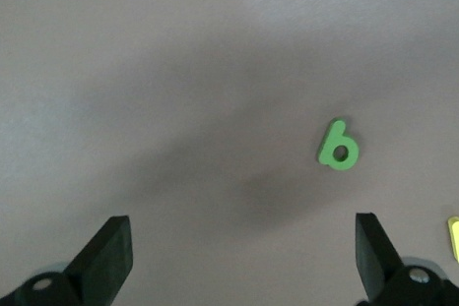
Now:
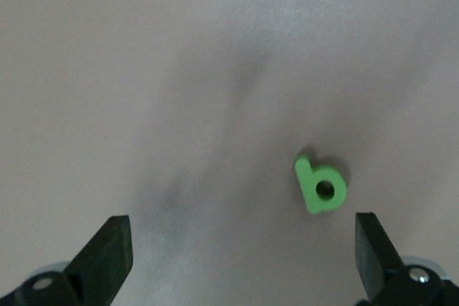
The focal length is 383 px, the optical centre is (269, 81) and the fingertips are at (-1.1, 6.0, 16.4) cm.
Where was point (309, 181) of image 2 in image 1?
[334, 139]
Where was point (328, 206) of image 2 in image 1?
[336, 165]
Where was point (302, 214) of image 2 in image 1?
[312, 159]
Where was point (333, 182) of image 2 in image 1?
[349, 151]
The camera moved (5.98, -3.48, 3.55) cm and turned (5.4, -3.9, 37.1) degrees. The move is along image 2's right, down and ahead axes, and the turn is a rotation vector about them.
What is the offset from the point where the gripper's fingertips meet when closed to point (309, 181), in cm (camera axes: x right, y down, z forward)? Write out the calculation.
In image 1: (334, 139)
Lens distortion: small
With the camera's turn undone = (334, 139) rotated by (-5.4, 3.9, -37.1) degrees = (395, 114)
Disparity in x = 395 - 309 = 86 px
Pixels from centre = 395 - 269 = 126 px
Depth = (focal length * move right - pixels from centre * move ahead) / disparity = (383 * 5.98 - 126 * 3.55) / 86 = (2290.34 - 447.3) / 86 = 1843.04 / 86 = 21.4 cm
Right of the camera = (x - centre x) * depth / focal length = (309 - 269) * 21.4 / 383 = 2.2 cm
Down from the camera = (y - centre y) * depth / focal length = (181 - 81) * 21.4 / 383 = 5.6 cm
Offset = (right, down, depth) - fingertips = (2.2, 5.6, 21.4) - (-1.1, 6.0, 16.4) = (3.3, -0.4, 5.0) cm
If I closed now, would that point be between the fingertips? no
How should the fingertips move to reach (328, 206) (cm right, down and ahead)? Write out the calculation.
In image 1: (336, 165)
Lens distortion: small
With the camera's turn undone = (336, 165) rotated by (-5.4, 3.9, -37.1) degrees = (413, 134)
Disparity in x = 413 - 328 = 85 px
Pixels from centre = 413 - 269 = 144 px
Depth = (focal length * move right - pixels from centre * move ahead) / disparity = (383 * 5.98 - 144 * 3.55) / 85 = (2290.34 - 511.2) / 85 = 1779.14 / 85 = 20.9 cm
Right of the camera = (x - centre x) * depth / focal length = (328 - 269) * 20.9 / 383 = 3.2 cm
Down from the camera = (y - centre y) * depth / focal length = (206 - 81) * 20.9 / 383 = 6.8 cm
Offset = (right, down, depth) - fingertips = (3.2, 6.8, 20.9) - (-1.1, 6.0, 16.4) = (4.3, 0.8, 4.5) cm
If I closed now, would that point be between the fingertips? no
